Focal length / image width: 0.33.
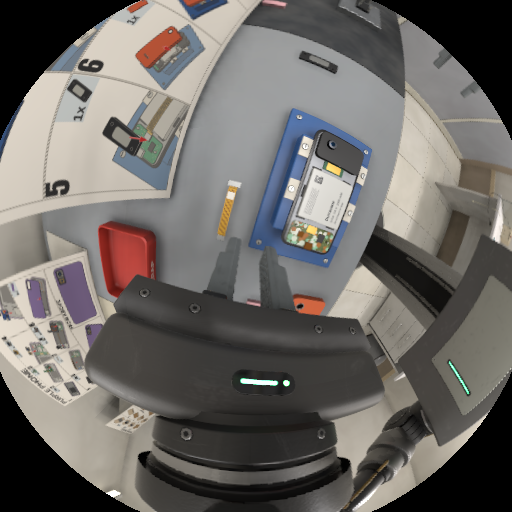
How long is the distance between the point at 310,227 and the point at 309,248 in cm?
2.1

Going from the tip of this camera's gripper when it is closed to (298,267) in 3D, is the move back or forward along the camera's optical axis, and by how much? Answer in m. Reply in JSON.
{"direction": "forward", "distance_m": 0.066}

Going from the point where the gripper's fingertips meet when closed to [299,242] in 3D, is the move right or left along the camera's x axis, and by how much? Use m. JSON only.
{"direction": "right", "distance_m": 0.048}

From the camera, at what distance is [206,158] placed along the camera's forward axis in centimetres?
15.8

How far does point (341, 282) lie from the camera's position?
0.233 metres

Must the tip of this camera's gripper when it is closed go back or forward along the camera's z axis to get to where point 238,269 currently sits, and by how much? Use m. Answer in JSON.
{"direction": "forward", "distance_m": 0.064}

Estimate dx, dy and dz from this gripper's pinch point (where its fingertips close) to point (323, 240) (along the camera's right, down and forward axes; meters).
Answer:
(0.075, -0.012, 0.013)

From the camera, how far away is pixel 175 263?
0.689 feet

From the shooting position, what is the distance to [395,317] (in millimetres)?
1122

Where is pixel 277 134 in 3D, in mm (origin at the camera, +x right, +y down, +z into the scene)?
(23, -131, 150)

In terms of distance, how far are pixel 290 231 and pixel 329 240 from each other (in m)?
0.045

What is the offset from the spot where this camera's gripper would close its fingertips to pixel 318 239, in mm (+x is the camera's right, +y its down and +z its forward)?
(68, -13, 11)

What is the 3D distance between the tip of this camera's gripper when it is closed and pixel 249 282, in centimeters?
8.3

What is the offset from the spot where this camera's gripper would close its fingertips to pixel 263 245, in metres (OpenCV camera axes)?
(0.013, -0.008, 0.042)

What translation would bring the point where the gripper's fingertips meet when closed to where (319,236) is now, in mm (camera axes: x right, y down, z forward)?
(69, -16, 10)

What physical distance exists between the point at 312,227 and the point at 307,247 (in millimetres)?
21

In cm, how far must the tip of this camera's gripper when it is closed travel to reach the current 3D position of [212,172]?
9.8

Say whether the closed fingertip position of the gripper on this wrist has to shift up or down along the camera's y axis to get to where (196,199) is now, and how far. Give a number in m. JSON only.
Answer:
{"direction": "up", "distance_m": 0.060}

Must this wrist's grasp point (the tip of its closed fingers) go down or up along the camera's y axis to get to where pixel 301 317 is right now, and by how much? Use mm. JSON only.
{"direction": "down", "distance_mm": 30}

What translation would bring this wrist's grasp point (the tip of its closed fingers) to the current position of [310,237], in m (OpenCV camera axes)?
(0.060, -0.014, 0.011)
